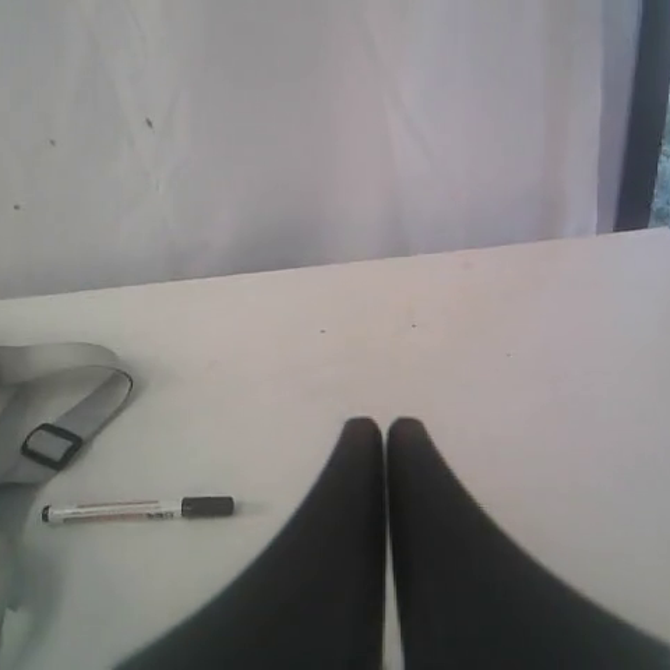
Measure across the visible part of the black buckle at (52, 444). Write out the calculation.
Actual size ~ 3.4 cm
Endpoints: (42, 465), (61, 427)
Size in the image = sqrt((61 - 42)**2 + (465 - 427)**2) = 42 px
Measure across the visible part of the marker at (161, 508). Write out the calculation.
Actual size ~ 14.6 cm
Endpoints: (41, 514), (233, 506)
Size in the image = sqrt((233 - 41)**2 + (514 - 506)**2) = 192 px
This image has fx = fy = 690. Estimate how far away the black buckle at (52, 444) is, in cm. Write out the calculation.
Depth = focal length * actual size / size in the image = 690 * 3.4 / 42 = 55.9 cm
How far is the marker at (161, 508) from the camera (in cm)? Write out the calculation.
Depth = focal length * actual size / size in the image = 690 * 14.6 / 192 = 52.5 cm
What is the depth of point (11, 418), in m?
0.603
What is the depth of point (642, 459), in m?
0.497
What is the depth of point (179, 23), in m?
0.621
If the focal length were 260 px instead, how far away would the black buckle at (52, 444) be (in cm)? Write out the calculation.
Depth = focal length * actual size / size in the image = 260 * 3.4 / 42 = 21.0 cm
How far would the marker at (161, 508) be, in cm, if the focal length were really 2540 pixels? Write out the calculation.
Depth = focal length * actual size / size in the image = 2540 * 14.6 / 192 = 193.1 cm
